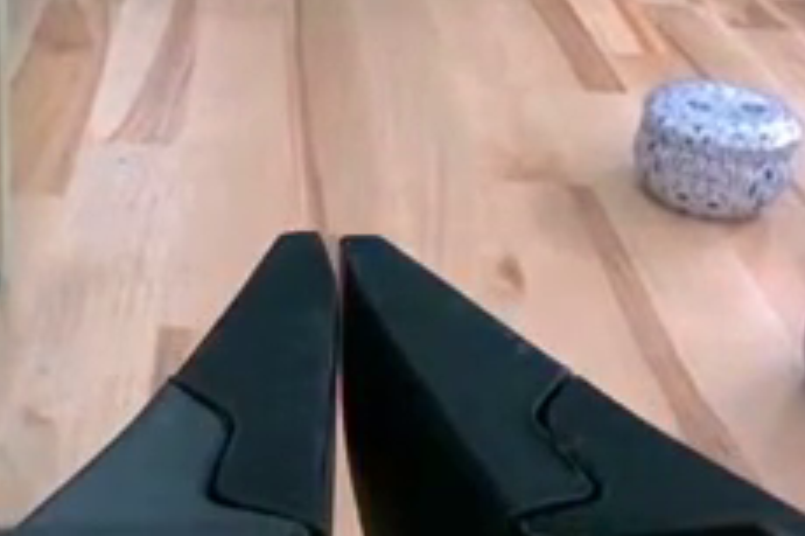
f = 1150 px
The round patterned lilac holder at (x=722, y=131) has a width of 6.0 centimeters.
